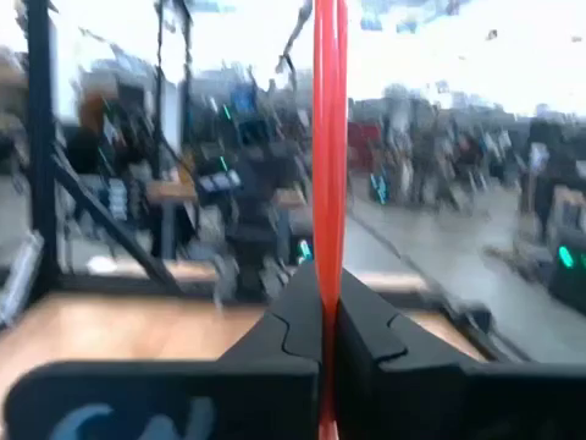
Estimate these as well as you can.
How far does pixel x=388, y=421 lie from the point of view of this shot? 0.057 meters.
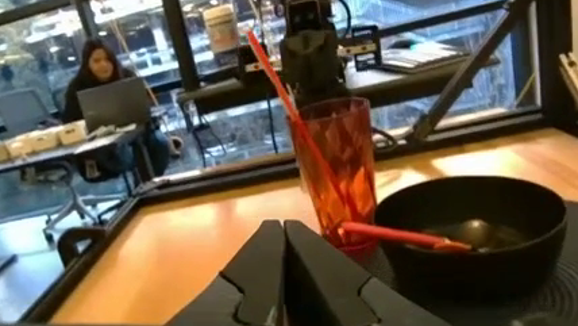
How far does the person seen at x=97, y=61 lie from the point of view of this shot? 2.339 meters.
